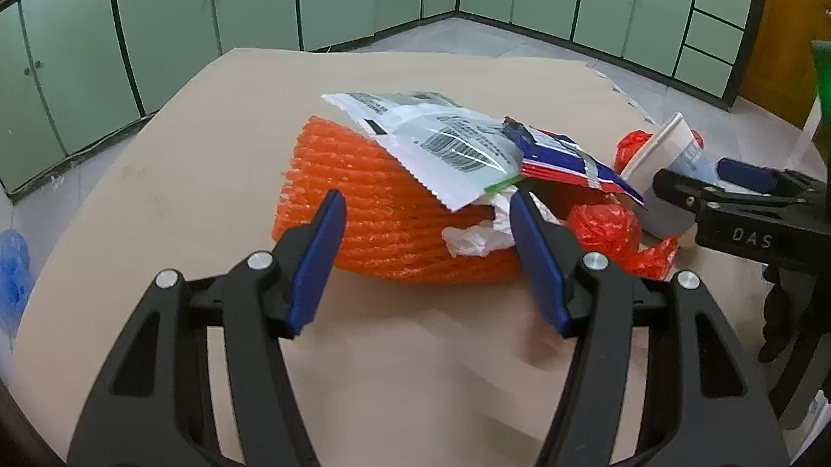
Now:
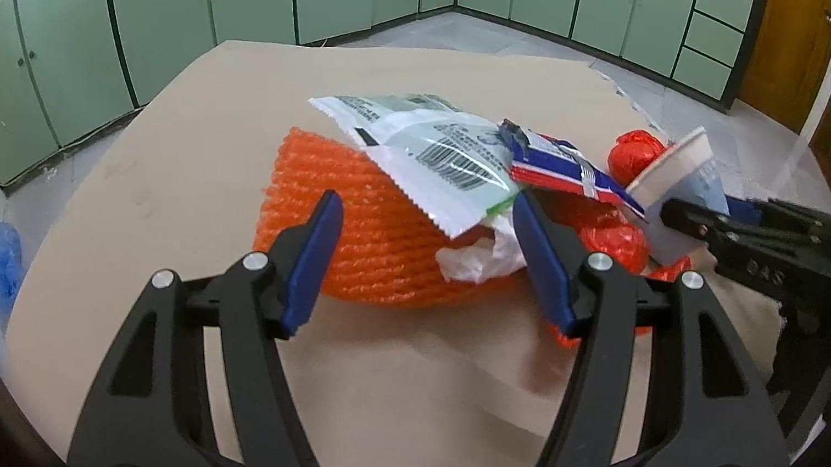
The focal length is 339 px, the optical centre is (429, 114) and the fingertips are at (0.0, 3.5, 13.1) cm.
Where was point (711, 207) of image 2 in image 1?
[699, 179]
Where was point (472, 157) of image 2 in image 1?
[471, 144]
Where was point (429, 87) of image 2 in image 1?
[432, 86]
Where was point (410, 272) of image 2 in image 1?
[419, 248]
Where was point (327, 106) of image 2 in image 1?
[339, 101]
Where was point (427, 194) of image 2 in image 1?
[432, 176]
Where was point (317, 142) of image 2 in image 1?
[334, 129]
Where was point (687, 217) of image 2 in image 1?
[675, 188]
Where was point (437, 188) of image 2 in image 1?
[441, 171]
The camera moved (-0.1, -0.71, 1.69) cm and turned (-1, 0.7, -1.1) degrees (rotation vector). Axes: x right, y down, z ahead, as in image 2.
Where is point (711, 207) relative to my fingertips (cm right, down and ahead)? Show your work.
Match in image 1: (699, 179)
Lens distortion: too large to triangulate
Depth by eye ≈ 14.3 cm
Right of the camera ≈ 16.8 cm
Down from the camera ≈ 5.5 cm
From the fingertips = (right, down, depth) − fingertips = (16.8, 5.5, 14.3) − (0.0, 3.5, 13.1) = (16.8, 2.0, 1.2) cm
Would the fingertips close on that exact spot? no
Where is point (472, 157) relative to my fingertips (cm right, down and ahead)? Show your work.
Match in image 1: (471, 144)
Lens distortion: small
Corrected for the turn = (471, 144) rotated by (1, -0.7, 1.1) degrees = (466, 139)
Shift in y = 139 − 157 = -18 px
Pixels from centre = 139 − 114 = 25 px
Depth = (focal length × move down − pixels from centre × move ahead) / shift = (339 × (-0.71) − 25 × 1.69) / (-18) = (-240.69 − 42.25) / (-18) = -282.94 / (-18) = 15.7 cm
Right of the camera = (x − centre x) × depth / focal length = (472 − 429) × 15.7 / 339 = 2.0 cm
Down from the camera = (y − centre y) × depth / focal length = (157 − 114) × 15.7 / 339 = 2.0 cm
From the fingertips = (right, down, depth) − fingertips = (2.0, 2.0, 15.7) − (0.0, 3.5, 13.1) = (2.0, -1.5, 2.6) cm
Would the fingertips close on that exact spot? no
